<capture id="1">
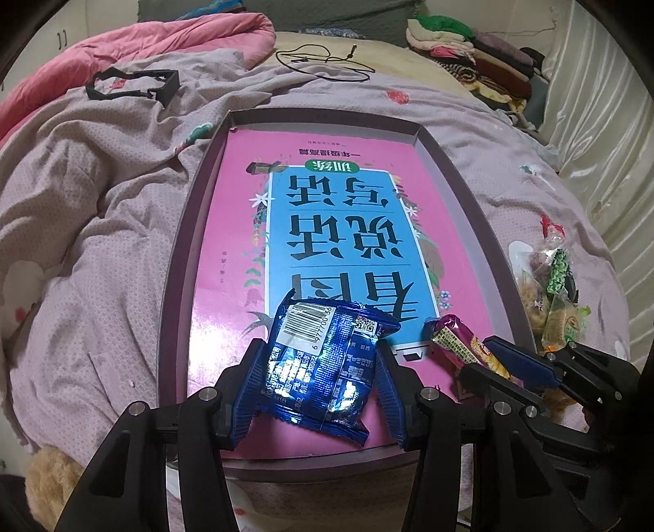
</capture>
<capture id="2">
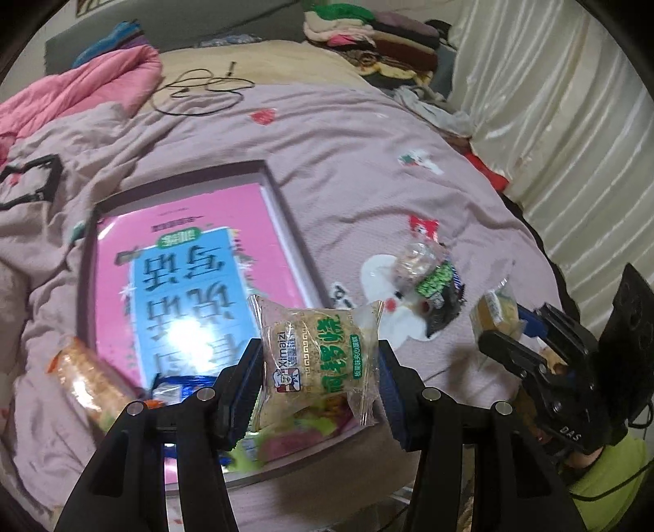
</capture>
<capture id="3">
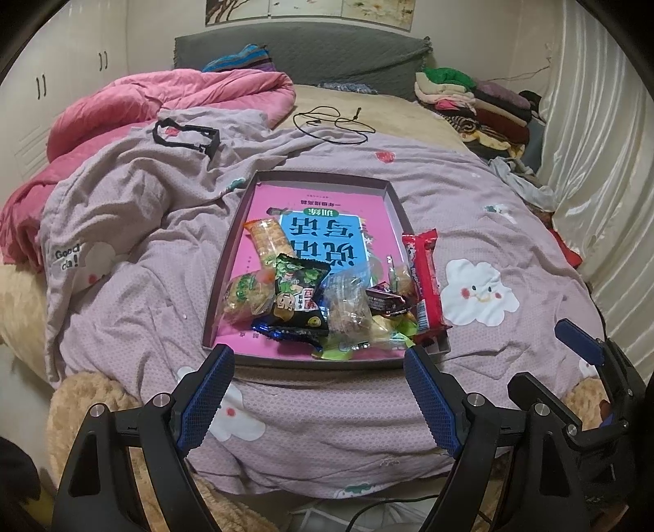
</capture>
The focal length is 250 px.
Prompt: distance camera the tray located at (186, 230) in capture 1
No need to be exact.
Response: The tray located at (186, 230) in capture 1 has a depth from the camera of 14 cm.

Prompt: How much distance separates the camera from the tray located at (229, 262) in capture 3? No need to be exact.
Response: Judging by eye, the tray located at (229, 262) in capture 3 is 26 cm from the camera.

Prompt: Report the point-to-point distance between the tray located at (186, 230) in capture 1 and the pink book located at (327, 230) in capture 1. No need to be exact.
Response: Going straight from the tray located at (186, 230) in capture 1 to the pink book located at (327, 230) in capture 1 covers 10 cm.

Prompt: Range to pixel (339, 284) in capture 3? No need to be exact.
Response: The estimated depth of pixel (339, 284) in capture 3 from the camera is 21 cm.

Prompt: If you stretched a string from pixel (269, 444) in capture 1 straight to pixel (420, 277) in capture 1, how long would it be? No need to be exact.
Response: The distance separating pixel (269, 444) in capture 1 and pixel (420, 277) in capture 1 is roughly 14 cm.

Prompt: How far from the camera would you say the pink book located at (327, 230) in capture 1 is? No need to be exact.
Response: The depth of the pink book located at (327, 230) in capture 1 is 18 cm.

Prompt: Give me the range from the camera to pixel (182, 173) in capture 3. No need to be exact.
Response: Pixel (182, 173) in capture 3 is at a depth of 33 cm.

